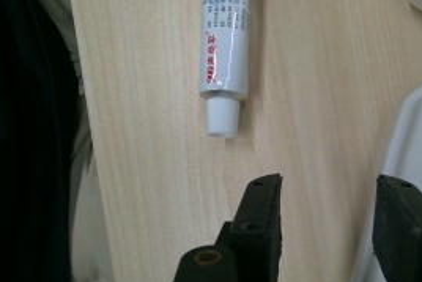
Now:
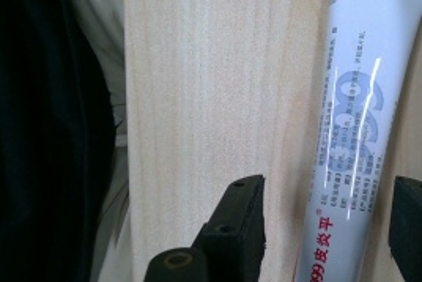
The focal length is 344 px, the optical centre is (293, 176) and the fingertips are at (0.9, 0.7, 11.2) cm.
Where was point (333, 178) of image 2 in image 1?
[213, 9]
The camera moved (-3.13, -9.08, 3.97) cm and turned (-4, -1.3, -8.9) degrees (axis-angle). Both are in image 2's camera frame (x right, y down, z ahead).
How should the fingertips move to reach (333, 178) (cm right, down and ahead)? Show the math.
Match in image 1: (213, 9)
Lens distortion: small
Without the rotation = (213, 9) rotated by (4, 1.3, 8.9) degrees = (248, -31)
Disparity in y = -31 - 178 = -209 px
Pixels from centre = -31 - 176 = -207 px
Depth = (focal length · move down - pixels from centre · move ahead) / disparity = (344 · (-9.08) - (-207) · 3.97) / (-209) = (-3123.52 - (-821.79)) / (-209) = -2301.73 / (-209) = 11.0 cm
Right of the camera = (x - centre x) · depth / focal length = (333 - 293) · 11.0 / 344 = 1.3 cm
Down from the camera = (y - centre y) · depth / focal length = (178 - 176) · 11.0 / 344 = 0.1 cm
Offset = (right, down, depth) - fingertips = (1.3, 0.1, 11.0) - (0.9, 0.7, 11.2) = (0.4, -0.6, -0.2) cm
Between the fingers? yes
